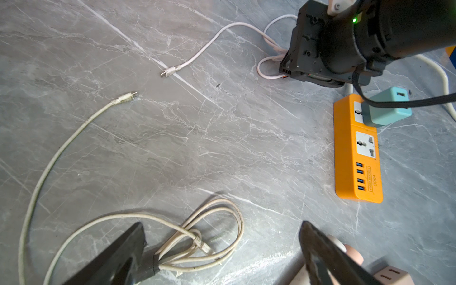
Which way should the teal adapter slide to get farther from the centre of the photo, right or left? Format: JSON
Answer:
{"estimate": "right"}
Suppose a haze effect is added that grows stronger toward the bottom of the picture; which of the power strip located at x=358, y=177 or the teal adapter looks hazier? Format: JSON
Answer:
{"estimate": "the power strip"}
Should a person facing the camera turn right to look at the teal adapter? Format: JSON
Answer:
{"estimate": "no"}
